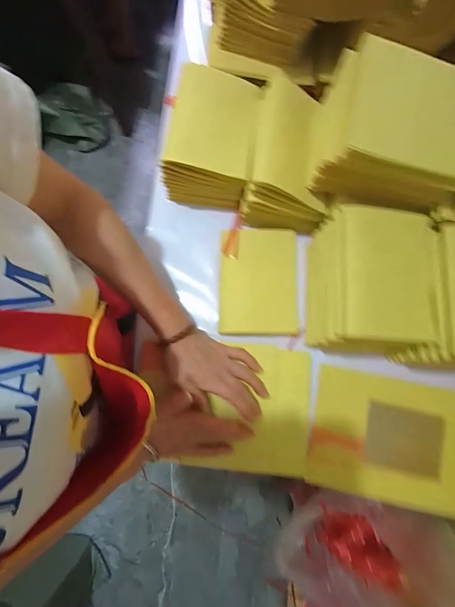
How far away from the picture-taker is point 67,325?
18.0cm

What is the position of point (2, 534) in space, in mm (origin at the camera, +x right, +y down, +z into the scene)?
(-123, 126, 156)

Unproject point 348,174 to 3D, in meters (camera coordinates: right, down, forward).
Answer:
(0.142, -0.151, 0.336)

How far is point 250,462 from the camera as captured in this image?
358 millimetres

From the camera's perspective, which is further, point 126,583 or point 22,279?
point 126,583

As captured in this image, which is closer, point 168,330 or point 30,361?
point 30,361

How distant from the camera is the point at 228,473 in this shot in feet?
4.12

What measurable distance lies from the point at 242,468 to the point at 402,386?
25.3 cm

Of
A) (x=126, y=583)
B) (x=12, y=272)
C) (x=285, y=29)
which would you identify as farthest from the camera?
(x=126, y=583)

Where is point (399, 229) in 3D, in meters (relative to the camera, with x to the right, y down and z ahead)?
(0.212, -0.091, 0.352)

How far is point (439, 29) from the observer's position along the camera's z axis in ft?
1.21

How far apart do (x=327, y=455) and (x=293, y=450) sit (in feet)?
0.22

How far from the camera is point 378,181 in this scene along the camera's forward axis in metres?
0.34

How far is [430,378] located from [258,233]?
12.91 inches

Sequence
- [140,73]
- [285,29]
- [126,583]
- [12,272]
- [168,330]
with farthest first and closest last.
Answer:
[140,73], [126,583], [285,29], [168,330], [12,272]

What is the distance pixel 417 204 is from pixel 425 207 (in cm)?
1.1

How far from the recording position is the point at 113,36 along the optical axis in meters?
1.60

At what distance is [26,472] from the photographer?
16.3cm

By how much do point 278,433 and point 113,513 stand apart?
1.24 metres

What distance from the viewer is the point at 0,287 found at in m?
0.15

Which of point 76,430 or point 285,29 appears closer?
point 76,430

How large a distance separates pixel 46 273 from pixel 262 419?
30.1cm

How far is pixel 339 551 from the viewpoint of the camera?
0.40 meters
